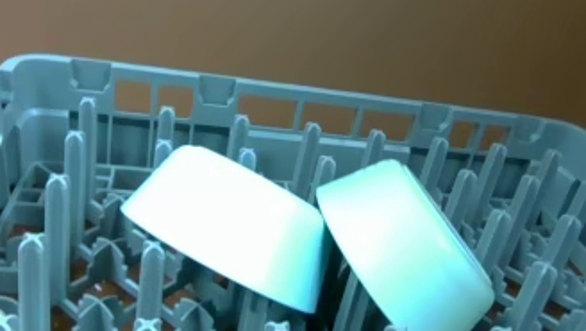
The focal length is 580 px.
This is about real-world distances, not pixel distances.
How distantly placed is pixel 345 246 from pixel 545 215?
0.989 feet

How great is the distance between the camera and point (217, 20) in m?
0.579

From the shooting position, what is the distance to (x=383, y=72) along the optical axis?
627 millimetres

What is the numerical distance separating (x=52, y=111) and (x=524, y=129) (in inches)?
15.02

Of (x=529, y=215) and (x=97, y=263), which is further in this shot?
(x=529, y=215)

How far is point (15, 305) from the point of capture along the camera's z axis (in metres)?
0.316

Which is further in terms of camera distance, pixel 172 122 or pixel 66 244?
pixel 172 122

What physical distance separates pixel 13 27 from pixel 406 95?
0.407 metres

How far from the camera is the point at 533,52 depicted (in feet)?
2.094

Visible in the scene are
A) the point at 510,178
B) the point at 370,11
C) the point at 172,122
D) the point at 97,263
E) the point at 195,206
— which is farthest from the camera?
the point at 370,11

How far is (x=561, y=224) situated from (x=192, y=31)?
0.384 metres

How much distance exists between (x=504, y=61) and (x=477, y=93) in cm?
4.6

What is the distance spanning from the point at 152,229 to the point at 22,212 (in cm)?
14.5

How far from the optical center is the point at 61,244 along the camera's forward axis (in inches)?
11.98

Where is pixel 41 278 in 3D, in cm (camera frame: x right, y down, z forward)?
(-11.0, 4.9, 26.0)

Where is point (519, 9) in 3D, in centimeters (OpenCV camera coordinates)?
(24.5, -16.8, 61.3)

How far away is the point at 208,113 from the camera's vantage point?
18.14 inches

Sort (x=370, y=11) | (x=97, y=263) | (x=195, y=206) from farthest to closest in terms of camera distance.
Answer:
(x=370, y=11)
(x=97, y=263)
(x=195, y=206)

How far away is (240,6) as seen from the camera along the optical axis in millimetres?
575

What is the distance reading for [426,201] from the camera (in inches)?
11.31

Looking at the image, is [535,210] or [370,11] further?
[370,11]

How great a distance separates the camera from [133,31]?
1.884ft

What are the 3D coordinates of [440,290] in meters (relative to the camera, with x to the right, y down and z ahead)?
(0.068, 0.057, 0.265)
